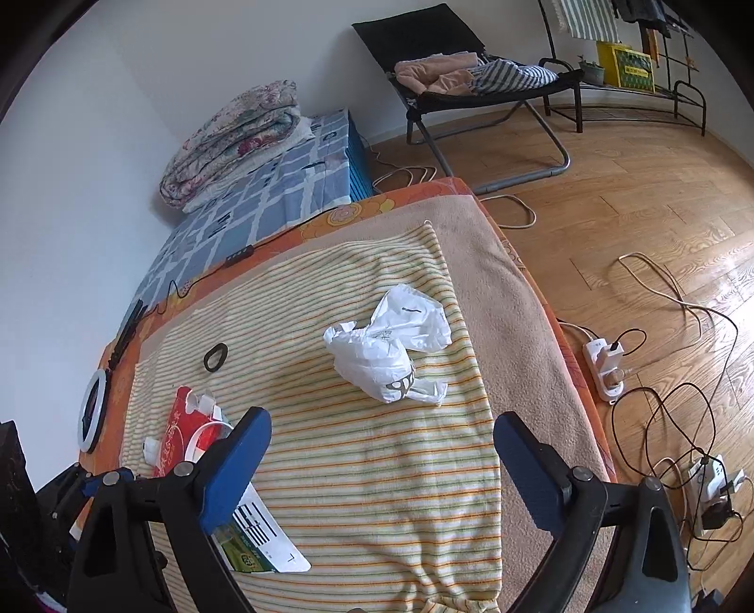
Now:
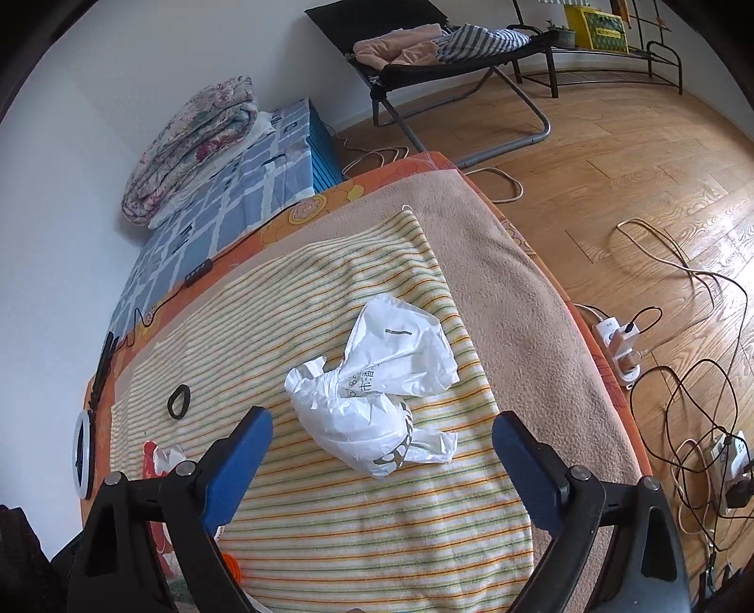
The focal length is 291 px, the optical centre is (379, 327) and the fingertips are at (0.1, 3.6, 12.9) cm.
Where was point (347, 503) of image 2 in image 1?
[356, 437]
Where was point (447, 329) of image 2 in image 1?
[448, 312]
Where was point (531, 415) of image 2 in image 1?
[505, 380]
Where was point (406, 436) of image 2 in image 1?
[410, 373]
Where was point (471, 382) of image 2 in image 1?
[461, 351]
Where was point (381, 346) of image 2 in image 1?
[398, 318]
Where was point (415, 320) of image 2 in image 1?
[425, 303]
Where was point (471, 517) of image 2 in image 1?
[453, 454]
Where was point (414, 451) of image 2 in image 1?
[414, 393]
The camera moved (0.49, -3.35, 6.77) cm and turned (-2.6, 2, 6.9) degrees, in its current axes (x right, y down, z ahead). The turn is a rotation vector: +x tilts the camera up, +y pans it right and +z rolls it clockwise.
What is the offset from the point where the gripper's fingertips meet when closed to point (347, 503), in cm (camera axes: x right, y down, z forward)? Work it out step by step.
Match in image 1: (356, 437)
Lens distortion: too large to triangulate
Estimated depth ~ 16.8 cm
Right of the camera ~ -2.1 cm
Down from the camera ~ 11.8 cm
Offset = (right, down, depth) - fingertips = (-2.1, 11.8, 16.8) - (0.1, 3.6, 12.9) = (-2.2, 8.2, 3.9) cm
Would closing now pinch that exact spot? no
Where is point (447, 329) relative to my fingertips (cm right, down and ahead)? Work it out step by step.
Match in image 1: (448, 312)
Lens distortion: small
With the camera's turn undone = (448, 312) rotated by (2.6, -2, -6.9) degrees = (435, 291)
Shift in y = 291 - 329 = -38 px
Pixels from centre = 291 - 327 = -36 px
Depth = (focal length * move down - pixels from centre * move ahead) / shift = (291 * (-3.35) - (-36) * 6.77) / (-38) = (-974.85 - (-243.72)) / (-38) = -731.13 / (-38) = 19.2 cm
Right of the camera = (x - centre x) * depth / focal length = (447 - 379) * 19.2 / 291 = 4.5 cm
Down from the camera = (y - centre y) * depth / focal length = (329 - 327) * 19.2 / 291 = 0.1 cm
Offset = (right, down, depth) - fingertips = (4.5, 0.1, 19.2) - (0.1, 3.6, 12.9) = (4.4, -3.5, 6.3) cm
Would closing now pinch that exact spot? no
